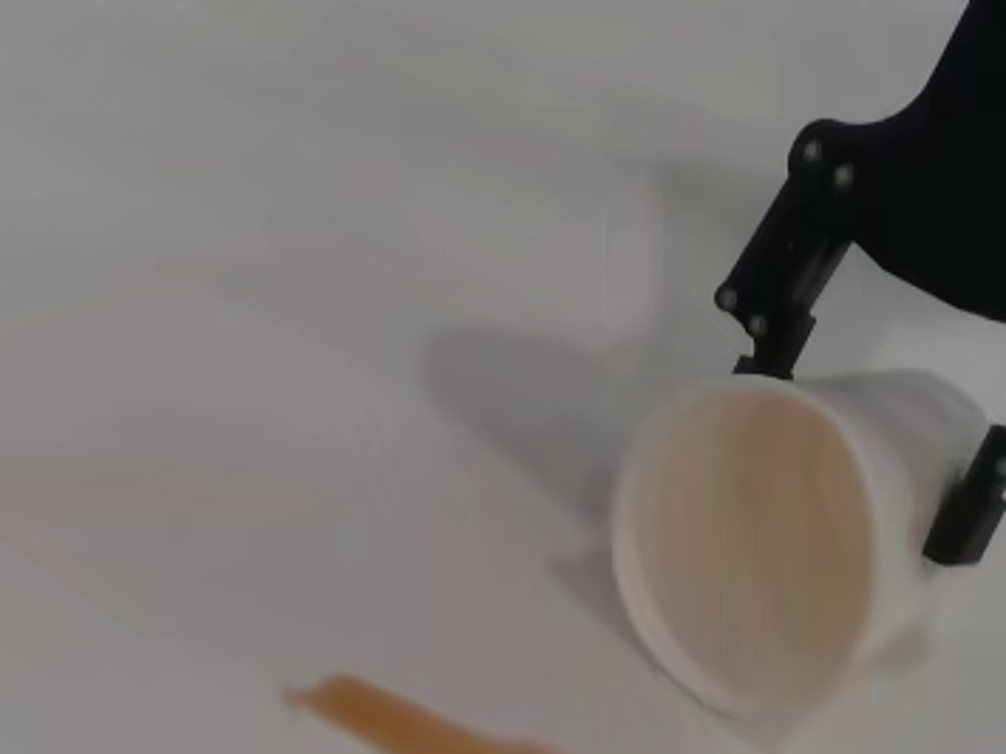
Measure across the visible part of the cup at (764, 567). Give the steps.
Real size ≈ 7.7 cm
Edges: (718, 708), (827, 380)
Size in pixels = sqrt((827 - 718)^2 + (708 - 380)^2) = 346 px
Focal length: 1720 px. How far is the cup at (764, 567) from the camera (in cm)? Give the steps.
Depth = focal length * real size / size in pixels = 1720 * 7.7 / 346 = 38.3 cm
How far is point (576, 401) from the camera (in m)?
0.478
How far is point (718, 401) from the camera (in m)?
0.390
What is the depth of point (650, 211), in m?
0.588
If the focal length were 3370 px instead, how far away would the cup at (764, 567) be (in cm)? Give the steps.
Depth = focal length * real size / size in pixels = 3370 * 7.7 / 346 = 75.0 cm
